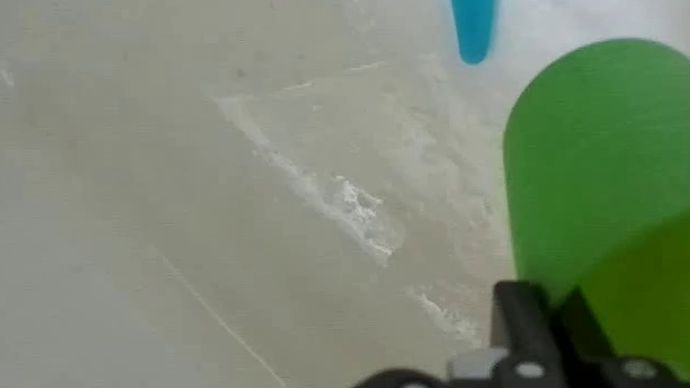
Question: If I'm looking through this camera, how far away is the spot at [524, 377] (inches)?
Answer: roughly 4.8 in

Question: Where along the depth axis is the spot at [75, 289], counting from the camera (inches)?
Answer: roughly 15.2 in

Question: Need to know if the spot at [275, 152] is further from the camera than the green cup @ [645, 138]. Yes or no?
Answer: yes

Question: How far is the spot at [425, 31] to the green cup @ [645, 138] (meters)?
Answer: roughly 0.195 m

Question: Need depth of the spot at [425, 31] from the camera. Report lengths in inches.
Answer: roughly 13.8 in

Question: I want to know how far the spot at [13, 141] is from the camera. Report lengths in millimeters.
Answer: roughly 417 mm

